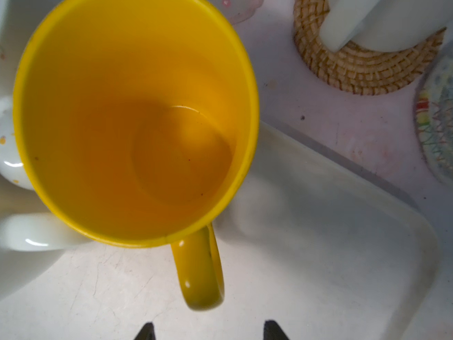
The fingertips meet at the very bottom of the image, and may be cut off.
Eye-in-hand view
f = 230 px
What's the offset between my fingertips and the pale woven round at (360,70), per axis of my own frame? right: 4.3 inches; up: 3.6 inches; forward: 4.9 inches
